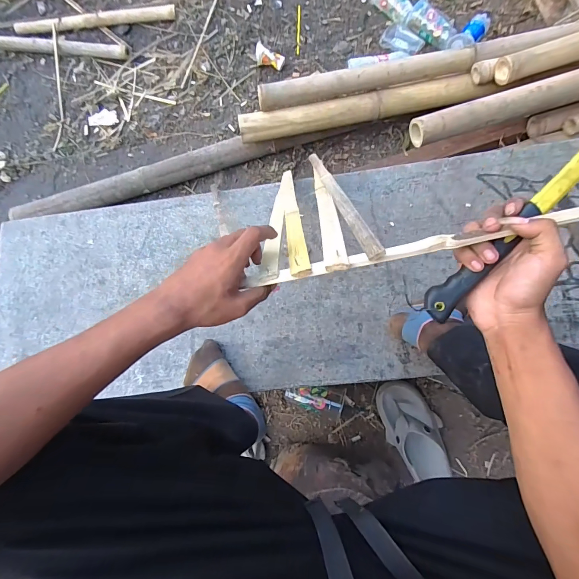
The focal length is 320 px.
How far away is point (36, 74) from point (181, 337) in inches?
48.87

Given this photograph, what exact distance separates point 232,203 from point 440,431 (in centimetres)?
77.6

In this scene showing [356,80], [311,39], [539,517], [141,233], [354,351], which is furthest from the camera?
[311,39]

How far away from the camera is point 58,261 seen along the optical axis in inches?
29.30

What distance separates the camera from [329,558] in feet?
1.101

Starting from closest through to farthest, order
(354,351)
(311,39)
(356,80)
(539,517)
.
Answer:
(539,517)
(354,351)
(356,80)
(311,39)

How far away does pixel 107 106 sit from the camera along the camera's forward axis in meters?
1.141

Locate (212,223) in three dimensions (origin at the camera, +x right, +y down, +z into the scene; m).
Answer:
(-0.174, -0.149, 0.735)

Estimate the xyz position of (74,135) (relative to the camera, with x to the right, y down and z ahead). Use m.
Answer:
(-0.747, -0.538, 1.130)

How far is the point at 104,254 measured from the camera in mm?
739

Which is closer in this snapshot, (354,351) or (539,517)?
(539,517)

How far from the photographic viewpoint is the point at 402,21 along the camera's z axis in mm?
1050

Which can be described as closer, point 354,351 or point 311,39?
point 354,351

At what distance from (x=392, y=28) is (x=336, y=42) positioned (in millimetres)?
184

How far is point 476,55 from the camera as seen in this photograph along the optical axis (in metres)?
0.842

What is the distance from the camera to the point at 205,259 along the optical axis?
1.092ft

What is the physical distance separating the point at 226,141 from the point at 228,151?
0.109 feet

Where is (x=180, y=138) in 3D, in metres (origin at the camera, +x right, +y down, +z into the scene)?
(-0.368, -0.509, 1.093)

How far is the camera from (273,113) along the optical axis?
2.854 ft

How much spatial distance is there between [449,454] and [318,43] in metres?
1.334

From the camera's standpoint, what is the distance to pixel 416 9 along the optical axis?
102.5cm

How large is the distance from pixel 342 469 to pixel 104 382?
21.39 inches
